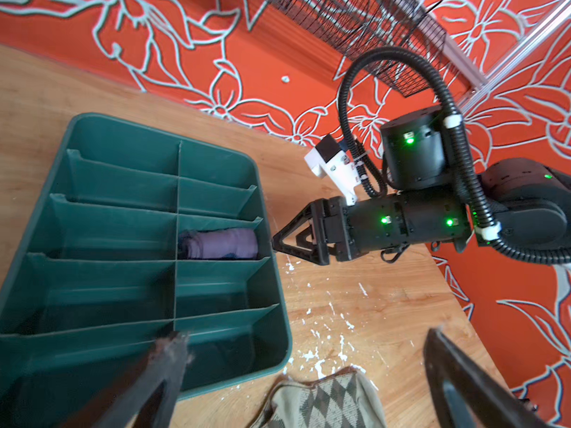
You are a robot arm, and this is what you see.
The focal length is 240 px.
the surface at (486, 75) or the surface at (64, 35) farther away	surface at (486, 75)
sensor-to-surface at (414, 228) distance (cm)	23.6
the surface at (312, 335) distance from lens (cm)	38.8
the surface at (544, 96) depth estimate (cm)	58.1
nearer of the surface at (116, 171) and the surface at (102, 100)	surface at (116, 171)
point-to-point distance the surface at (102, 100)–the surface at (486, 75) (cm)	98.7
